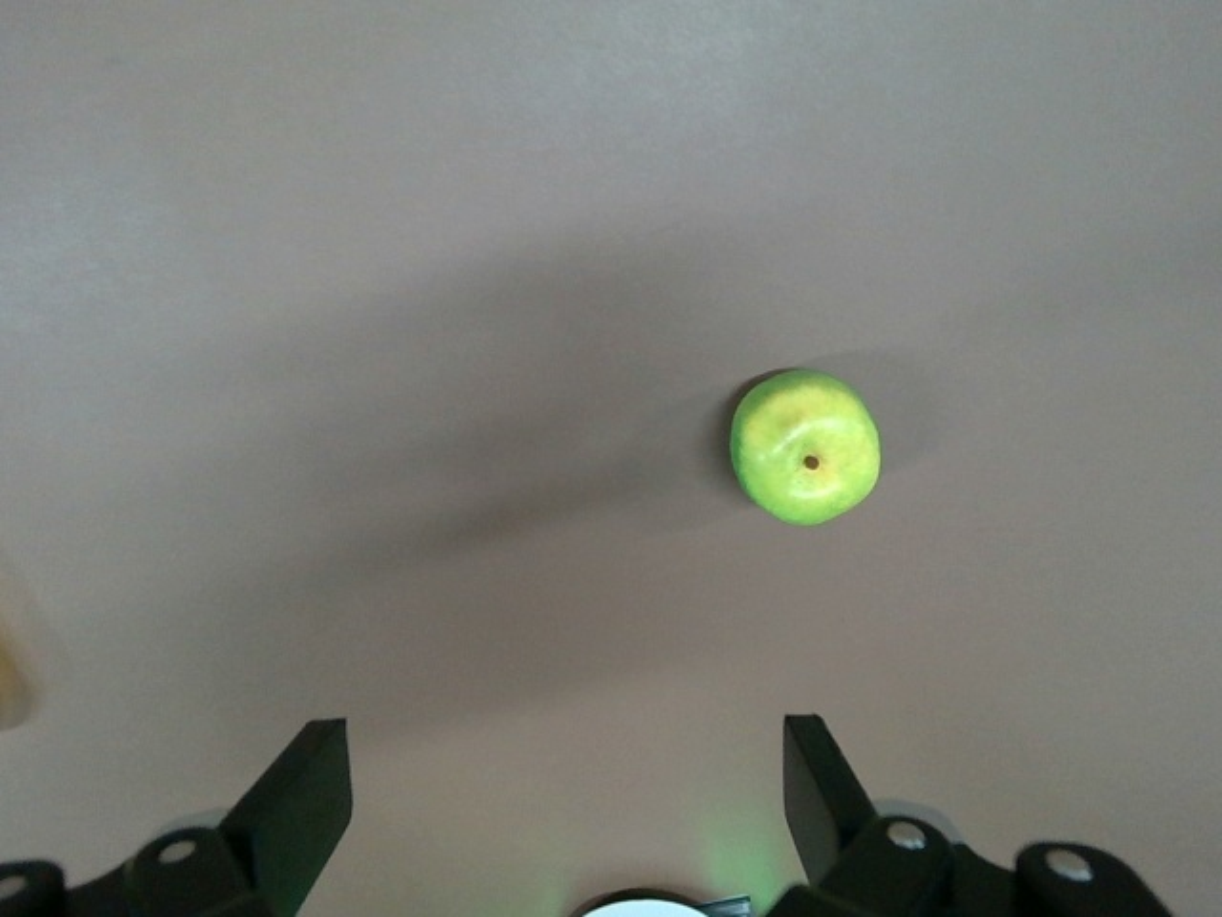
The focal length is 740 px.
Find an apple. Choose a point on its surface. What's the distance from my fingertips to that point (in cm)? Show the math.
Where the fingertips would meet: at (566, 730), depth ≈ 16.4 cm
Apple: at (804, 434), depth ≈ 37.7 cm
Forward = object depth - fingertip depth = 37.7 - 16.4 = 21.3 cm
Right of the fingertips ≈ 10.7 cm
Down from the fingertips ≈ -7.3 cm
Straight-line distance = √(forward² + right² + down²) = √(21.3² + 10.7² + (-7.3)²) = 24.9 cm
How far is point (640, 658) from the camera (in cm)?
50.2
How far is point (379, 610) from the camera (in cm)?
48.6
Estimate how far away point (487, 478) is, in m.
0.45
